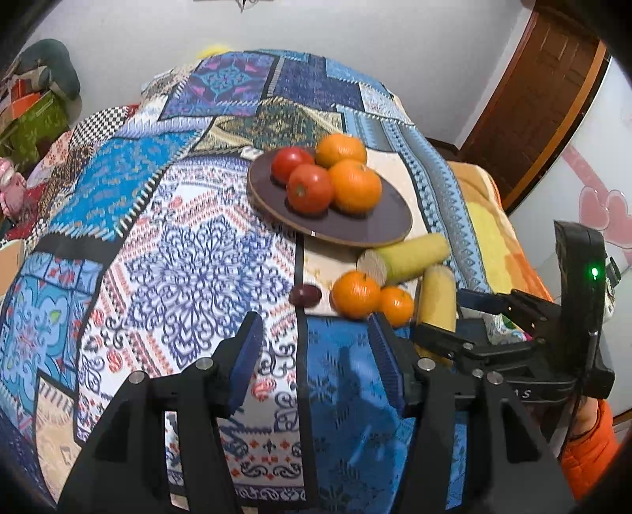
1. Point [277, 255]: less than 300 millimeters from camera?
yes
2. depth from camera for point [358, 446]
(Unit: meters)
about 0.111 meters
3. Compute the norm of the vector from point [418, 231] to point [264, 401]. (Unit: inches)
about 10.1 inches
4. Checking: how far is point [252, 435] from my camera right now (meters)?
about 0.107 meters
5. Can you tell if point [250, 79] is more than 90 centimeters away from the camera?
no
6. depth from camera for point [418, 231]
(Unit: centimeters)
about 28.6 centimeters
